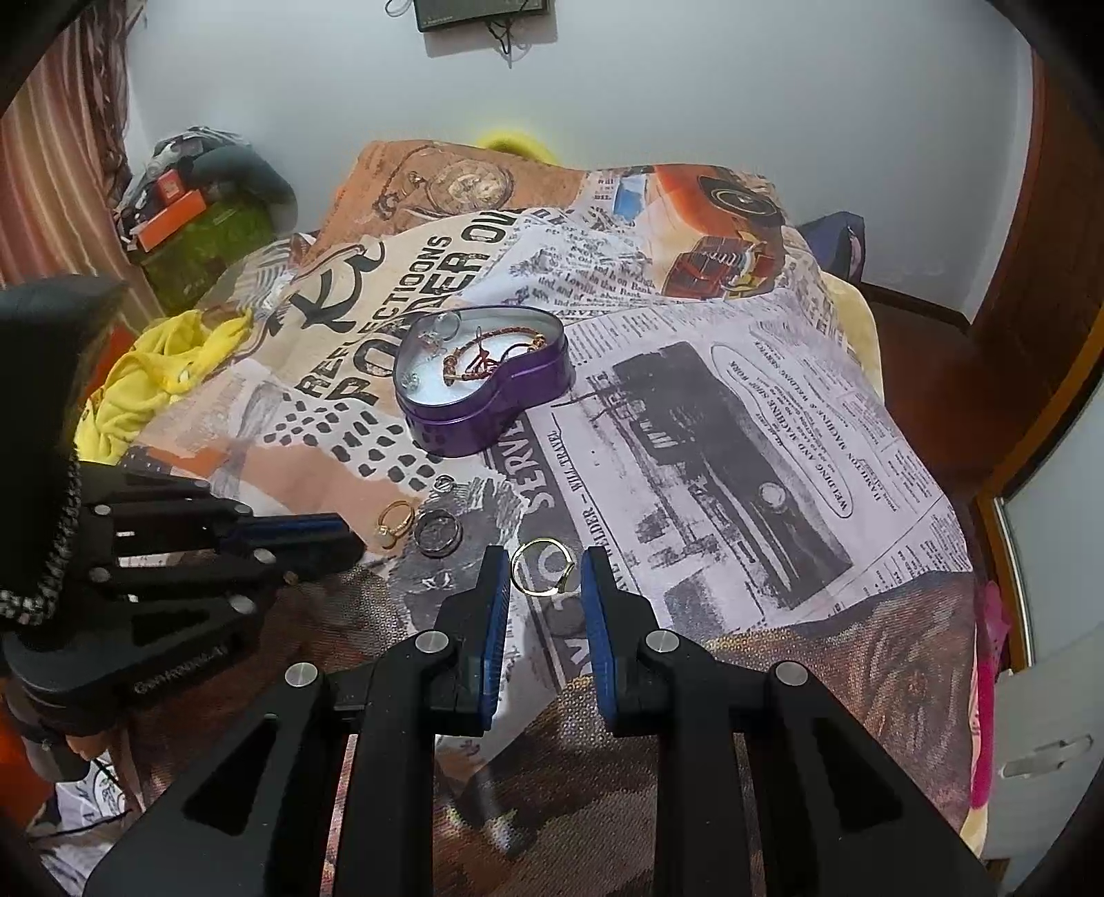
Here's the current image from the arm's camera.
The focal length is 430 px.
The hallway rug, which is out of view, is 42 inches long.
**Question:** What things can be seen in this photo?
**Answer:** A bed with a newspaper-print cover, a purple tin with jewellery in it, some rings, a yellow cloth, a striped curtain and black gripper jaws are in view.

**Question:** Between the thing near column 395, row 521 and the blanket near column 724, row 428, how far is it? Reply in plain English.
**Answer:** The estimated distance from the thing near column 395, row 521 to the blanket near column 724, row 428 is 16.9 centimeters.

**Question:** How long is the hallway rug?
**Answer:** 42 inches

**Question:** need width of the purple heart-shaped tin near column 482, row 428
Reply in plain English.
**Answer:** Width-wise, the purple heart-shaped tin near column 482, row 428 comes in at 9.5 centimeters.

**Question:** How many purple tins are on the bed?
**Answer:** There is one purple tin on the bed.

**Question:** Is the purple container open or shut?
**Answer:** Open, with no lid on

